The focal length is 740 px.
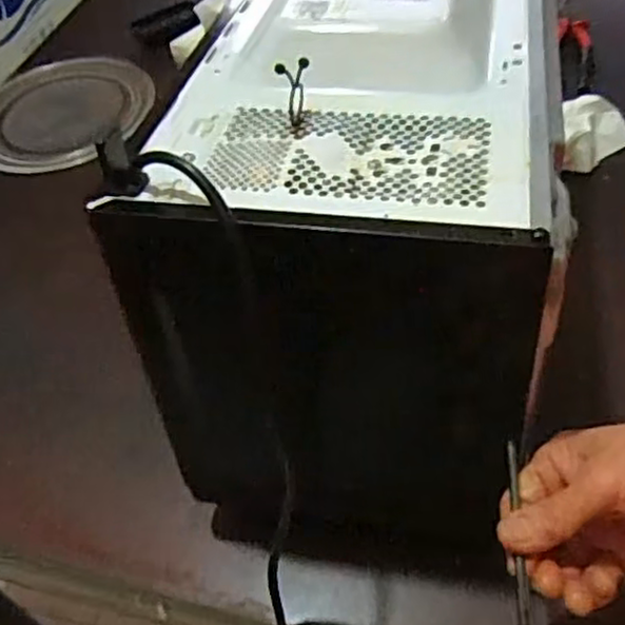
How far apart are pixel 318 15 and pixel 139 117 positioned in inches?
23.12

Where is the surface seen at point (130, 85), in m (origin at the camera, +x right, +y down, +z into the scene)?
(-0.256, -0.323, 1.027)

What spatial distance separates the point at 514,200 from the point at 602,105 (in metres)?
0.550

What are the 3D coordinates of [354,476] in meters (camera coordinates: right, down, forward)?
(0.031, 0.116, 0.548)

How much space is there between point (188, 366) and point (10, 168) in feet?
1.923

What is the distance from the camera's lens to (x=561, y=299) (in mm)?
382

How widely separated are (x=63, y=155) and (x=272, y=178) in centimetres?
64.9

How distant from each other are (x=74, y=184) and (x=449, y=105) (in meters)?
0.649

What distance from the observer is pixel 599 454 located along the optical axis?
0.394 m

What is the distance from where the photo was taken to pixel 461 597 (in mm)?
578

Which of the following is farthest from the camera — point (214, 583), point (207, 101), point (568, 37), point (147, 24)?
point (147, 24)

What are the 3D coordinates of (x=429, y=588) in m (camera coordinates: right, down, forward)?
(0.090, 0.207, 0.584)

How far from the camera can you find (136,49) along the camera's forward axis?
1.055m

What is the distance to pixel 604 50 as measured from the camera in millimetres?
933

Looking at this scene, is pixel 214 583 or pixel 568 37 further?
pixel 568 37

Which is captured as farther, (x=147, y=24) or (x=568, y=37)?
(x=147, y=24)

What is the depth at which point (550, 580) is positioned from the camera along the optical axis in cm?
39.2

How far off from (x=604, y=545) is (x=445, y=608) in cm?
18.7

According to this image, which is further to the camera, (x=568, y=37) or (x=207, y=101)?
(x=568, y=37)

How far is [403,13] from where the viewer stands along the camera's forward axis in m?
0.452

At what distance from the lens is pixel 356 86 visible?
43.5 centimetres

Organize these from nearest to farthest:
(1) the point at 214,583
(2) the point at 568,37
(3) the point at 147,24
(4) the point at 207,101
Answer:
(4) the point at 207,101, (1) the point at 214,583, (2) the point at 568,37, (3) the point at 147,24

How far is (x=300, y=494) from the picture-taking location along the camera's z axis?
0.561 metres
